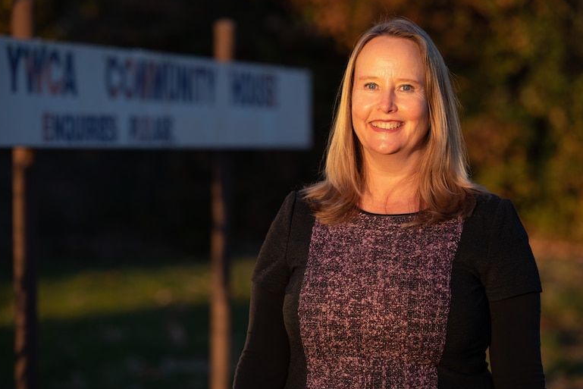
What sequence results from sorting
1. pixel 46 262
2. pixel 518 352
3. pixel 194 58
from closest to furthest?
pixel 518 352 < pixel 194 58 < pixel 46 262

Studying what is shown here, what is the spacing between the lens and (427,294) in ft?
7.67

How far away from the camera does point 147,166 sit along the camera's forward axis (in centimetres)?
1445

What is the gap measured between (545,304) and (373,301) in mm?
7149

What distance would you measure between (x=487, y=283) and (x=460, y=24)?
1031cm

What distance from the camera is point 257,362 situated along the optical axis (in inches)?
100

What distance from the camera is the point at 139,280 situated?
34.1ft

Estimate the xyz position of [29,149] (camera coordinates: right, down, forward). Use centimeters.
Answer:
(-114, -19, 402)

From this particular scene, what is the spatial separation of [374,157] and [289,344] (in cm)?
57

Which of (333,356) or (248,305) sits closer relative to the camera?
(333,356)

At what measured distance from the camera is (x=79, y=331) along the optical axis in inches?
317

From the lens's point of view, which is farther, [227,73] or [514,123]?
[514,123]

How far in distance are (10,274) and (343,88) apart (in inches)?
341

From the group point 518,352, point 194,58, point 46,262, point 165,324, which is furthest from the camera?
point 46,262

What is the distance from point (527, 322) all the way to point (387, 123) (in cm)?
63

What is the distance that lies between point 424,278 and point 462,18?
10325 millimetres

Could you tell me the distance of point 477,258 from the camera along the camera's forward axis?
2351 millimetres

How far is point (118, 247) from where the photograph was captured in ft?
43.4

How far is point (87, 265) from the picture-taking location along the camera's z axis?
1152 cm

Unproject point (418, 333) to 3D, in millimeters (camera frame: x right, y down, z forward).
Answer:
(317, 347, 2328)

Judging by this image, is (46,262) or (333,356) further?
(46,262)

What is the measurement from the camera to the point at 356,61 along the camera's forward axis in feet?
8.50

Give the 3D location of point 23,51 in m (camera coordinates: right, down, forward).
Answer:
(-1.13, -0.60, 3.88)
